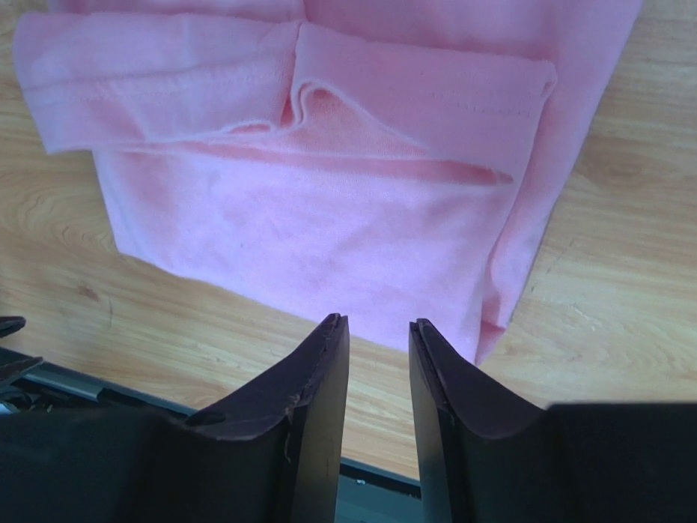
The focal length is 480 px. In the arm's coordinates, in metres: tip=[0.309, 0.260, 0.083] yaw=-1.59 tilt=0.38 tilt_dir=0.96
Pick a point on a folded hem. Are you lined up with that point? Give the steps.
Folded hem: pixel (403, 88)
Going straight down, the gripper lands at: (416, 238)
Offset right in the picture ≈ -0.005 m
Offset up in the picture ≈ 0.057 m
Picture right, in the arm's axes = (cos(yaw), sin(yaw)) = (cos(-1.59), sin(-1.59)) = (-0.019, -1.000)
Picture up, in the arm's axes = (-sin(yaw), cos(yaw)) = (1.000, -0.019)
Move = offset right × picture right + offset up × picture up = -0.005 × (-0.019, -1.000) + 0.057 × (1.000, -0.019) = (0.057, 0.004) m
Goal = tip + move = (0.309, 0.260) + (0.057, 0.004) = (0.366, 0.264) m
Length of the move = √(0.057² + 0.004²) = 0.057 m
Lined up (within 0.02 m)? 0.057 ≥ 0.02, so no
